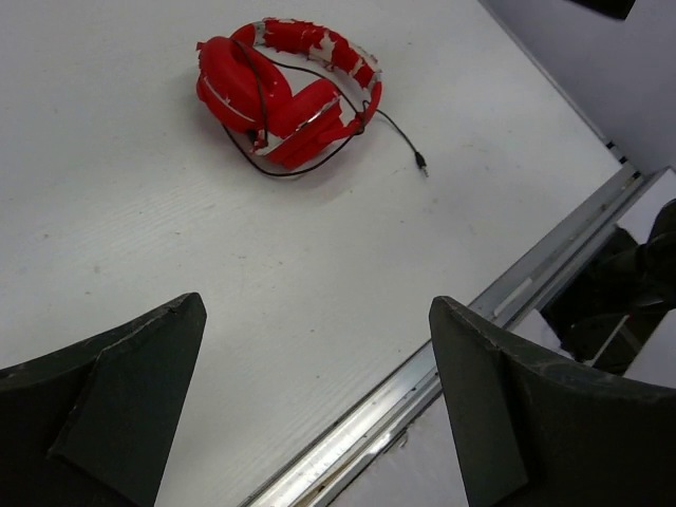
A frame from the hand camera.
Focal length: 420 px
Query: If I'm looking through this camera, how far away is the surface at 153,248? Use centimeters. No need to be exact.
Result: It's roughly 34 cm from the lens.
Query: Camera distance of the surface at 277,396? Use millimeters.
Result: Approximately 325 mm.
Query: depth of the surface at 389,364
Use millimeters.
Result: Around 365 mm.
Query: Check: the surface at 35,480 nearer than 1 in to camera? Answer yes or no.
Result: no
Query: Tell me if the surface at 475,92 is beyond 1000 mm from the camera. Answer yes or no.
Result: no
